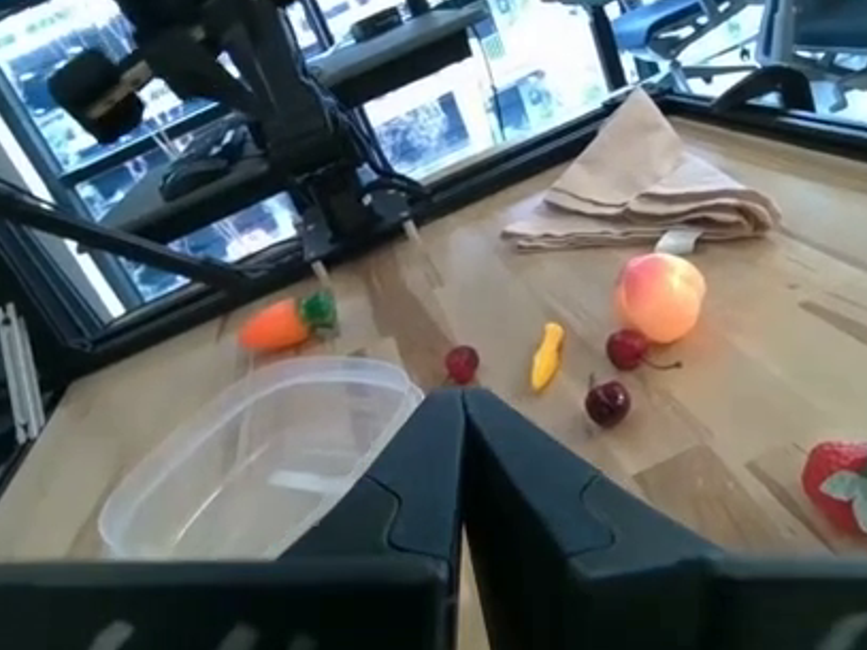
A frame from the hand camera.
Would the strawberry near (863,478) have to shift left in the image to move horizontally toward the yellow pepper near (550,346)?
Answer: yes
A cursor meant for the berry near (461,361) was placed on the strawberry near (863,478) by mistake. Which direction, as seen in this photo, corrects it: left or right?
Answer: left
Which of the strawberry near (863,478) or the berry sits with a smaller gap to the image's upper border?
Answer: the berry
